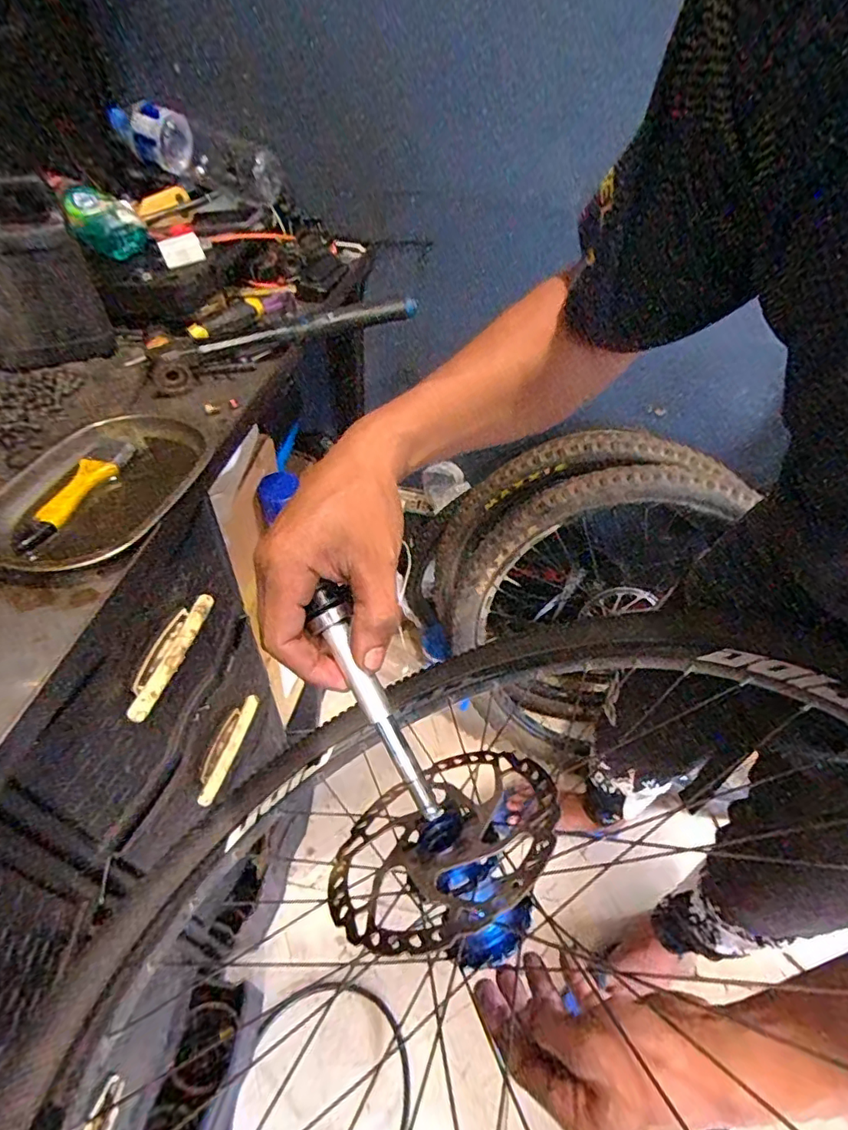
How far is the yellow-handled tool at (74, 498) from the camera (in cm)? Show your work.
Opposite edges: (13, 546), (129, 443)
Real size across the view ~ 14.1 cm
Size in pixels = sqrt((129 - 13)**2 + (546 - 443)**2) = 155 px
Focal length ~ 550 px
Distance from the camera = focal length * real size / size in pixels = 550 * 14.1 / 155 = 50.0 cm
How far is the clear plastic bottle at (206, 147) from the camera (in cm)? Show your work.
Opposite edges: (107, 117), (284, 188)
Real size across the view ~ 29.8 cm
Size in pixels = sqrt((284 - 107)**2 + (188 - 117)**2) = 191 px
Distance from the camera = focal length * real size / size in pixels = 550 * 29.8 / 191 = 85.8 cm
